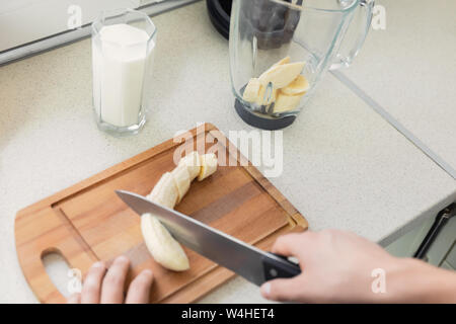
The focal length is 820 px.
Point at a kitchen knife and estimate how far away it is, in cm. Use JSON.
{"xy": [215, 243], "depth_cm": 88.0}
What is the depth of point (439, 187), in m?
1.054
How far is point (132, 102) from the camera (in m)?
1.004
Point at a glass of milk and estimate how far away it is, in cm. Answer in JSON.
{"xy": [122, 69], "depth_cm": 95.3}
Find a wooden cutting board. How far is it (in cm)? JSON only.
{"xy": [119, 227], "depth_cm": 92.7}
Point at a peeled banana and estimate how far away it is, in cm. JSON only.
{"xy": [169, 199], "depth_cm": 93.6}
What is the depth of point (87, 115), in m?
1.057
